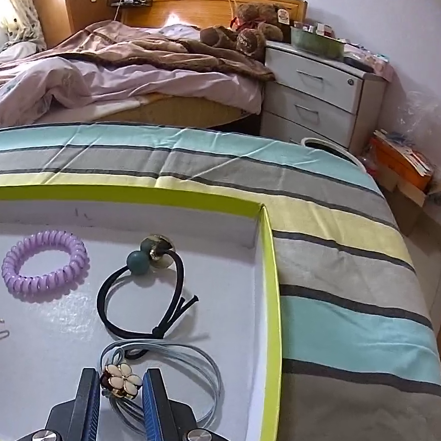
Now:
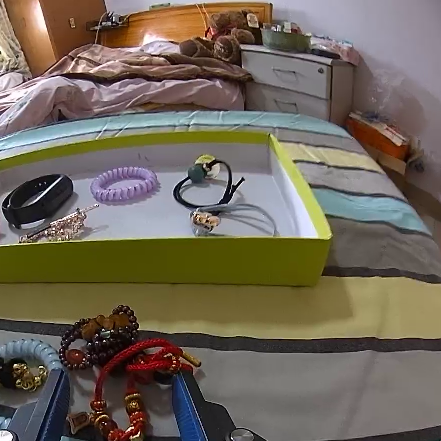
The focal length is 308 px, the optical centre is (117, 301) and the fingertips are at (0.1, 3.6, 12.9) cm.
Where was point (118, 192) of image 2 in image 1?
[27, 281]
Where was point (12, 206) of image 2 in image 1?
out of view
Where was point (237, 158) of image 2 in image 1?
[211, 230]
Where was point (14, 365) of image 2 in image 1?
out of view
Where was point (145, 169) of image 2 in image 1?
[76, 238]
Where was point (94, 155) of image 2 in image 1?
[26, 204]
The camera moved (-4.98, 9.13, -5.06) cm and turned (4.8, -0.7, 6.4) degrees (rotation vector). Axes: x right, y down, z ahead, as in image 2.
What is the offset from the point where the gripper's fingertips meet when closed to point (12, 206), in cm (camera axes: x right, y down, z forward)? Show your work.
In image 1: out of view, so can't triangulate
Estimated depth ≈ 23.9 cm
Right of the camera ≈ -8.8 cm
Down from the camera ≈ -8.0 cm
Offset = (right, down, depth) - fingertips = (-8.8, -8.0, 23.9) - (0.1, 3.6, 12.9) = (-8.9, -11.6, 11.0) cm
Between the fingers? no
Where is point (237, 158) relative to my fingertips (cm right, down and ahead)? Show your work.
In image 1: (211, 230)
Lens distortion: too large to triangulate
Estimated depth ≈ 23.2 cm
Right of the camera ≈ 10.4 cm
Down from the camera ≈ -12.5 cm
Offset = (right, down, depth) - fingertips = (10.4, -12.5, 23.2) - (0.1, 3.6, 12.9) = (10.3, -16.1, 10.3) cm
Between the fingers? no
